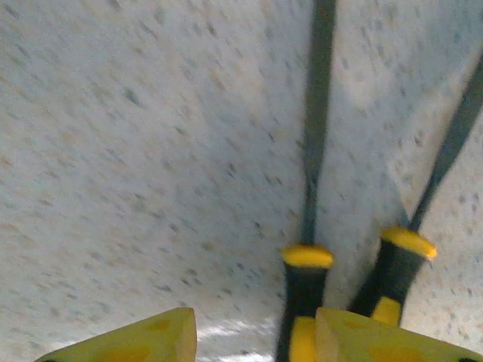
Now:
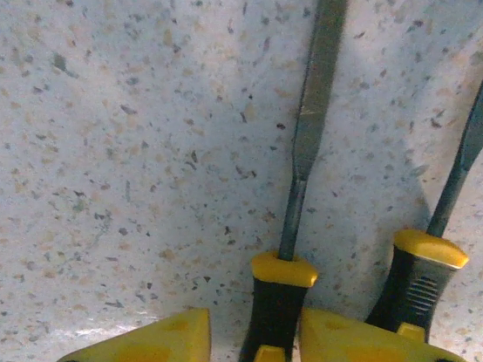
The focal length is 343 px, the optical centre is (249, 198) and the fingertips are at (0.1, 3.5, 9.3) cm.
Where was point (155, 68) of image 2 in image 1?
[203, 99]
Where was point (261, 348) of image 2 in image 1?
[296, 319]
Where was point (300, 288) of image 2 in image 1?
[322, 270]
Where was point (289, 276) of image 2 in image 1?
[312, 262]
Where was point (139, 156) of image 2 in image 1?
[189, 167]
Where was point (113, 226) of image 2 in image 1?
[166, 223]
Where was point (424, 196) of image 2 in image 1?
[410, 197]
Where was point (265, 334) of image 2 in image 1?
[297, 308]
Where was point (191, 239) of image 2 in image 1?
[228, 233]
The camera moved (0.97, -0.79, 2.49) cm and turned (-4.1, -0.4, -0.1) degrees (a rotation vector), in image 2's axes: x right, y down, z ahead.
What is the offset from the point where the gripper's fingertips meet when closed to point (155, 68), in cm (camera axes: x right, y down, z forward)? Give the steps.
Same point in image 1: (203, 99)
Lens distortion: small
With the camera's turn undone = (203, 99) rotated by (4.1, 0.4, 0.1) degrees = (205, 72)
Disparity in x = 205 - 155 = 50 px
Pixels from centre = 205 - 249 = -44 px
Depth = (focal length * move right - pixels from centre * move ahead) / disparity = (343 * 0.97 - (-44) * 2.49) / 50 = (332.71 - (-109.56)) / 50 = 442.27 / 50 = 8.8 cm
Right of the camera = (x - centre x) * depth / focal length = (155 - 249) * 8.8 / 343 = -2.4 cm
Down from the camera = (y - centre y) * depth / focal length = (68 - 198) * 8.8 / 343 = -3.3 cm
From the fingertips = (right, down, depth) - fingertips = (-2.4, -3.3, 8.8) - (0.1, 3.5, 9.3) = (-2.5, -6.8, -0.5) cm
Between the fingers? no
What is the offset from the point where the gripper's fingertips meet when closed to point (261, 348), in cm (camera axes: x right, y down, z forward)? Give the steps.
Same point in image 1: (296, 319)
Lens distortion: small
With the camera's turn undone = (296, 319) rotated by (4.1, 0.4, 0.1) degrees = (297, 292)
Disparity in y = 292 - 348 = -56 px
Pixels from centre = 292 - 198 = 94 px
Depth = (focal length * move down - pixels from centre * move ahead) / disparity = (343 * (-0.79) - 94 * 2.49) / (-56) = (-270.97 - 234.06) / (-56) = -505.03 / (-56) = 9.0 cm
Right of the camera = (x - centre x) * depth / focal length = (261 - 249) * 9.0 / 343 = 0.3 cm
Down from the camera = (y - centre y) * depth / focal length = (348 - 198) * 9.0 / 343 = 3.9 cm
From the fingertips = (right, down, depth) - fingertips = (0.3, 3.9, 9.0) - (0.1, 3.5, 9.3) = (0.2, 0.4, -0.3) cm
Between the fingers? yes
